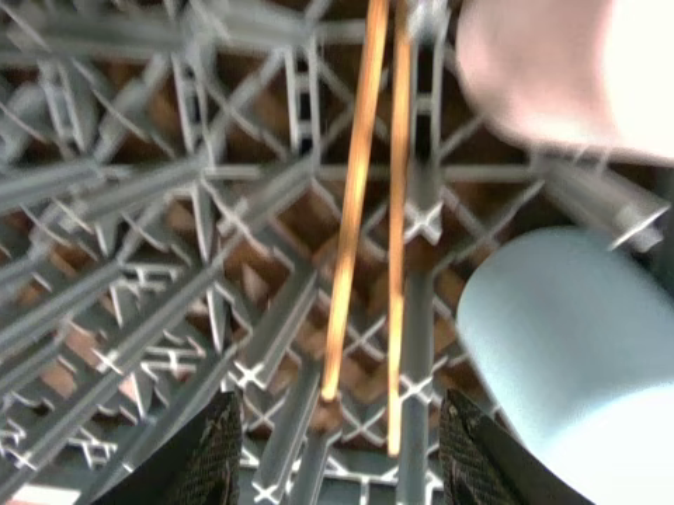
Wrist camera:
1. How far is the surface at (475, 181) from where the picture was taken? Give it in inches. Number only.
7.5
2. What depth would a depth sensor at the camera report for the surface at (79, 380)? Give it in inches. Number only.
10.8
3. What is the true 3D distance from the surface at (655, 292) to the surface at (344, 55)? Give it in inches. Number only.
5.6
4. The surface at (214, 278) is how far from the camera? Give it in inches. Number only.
9.0
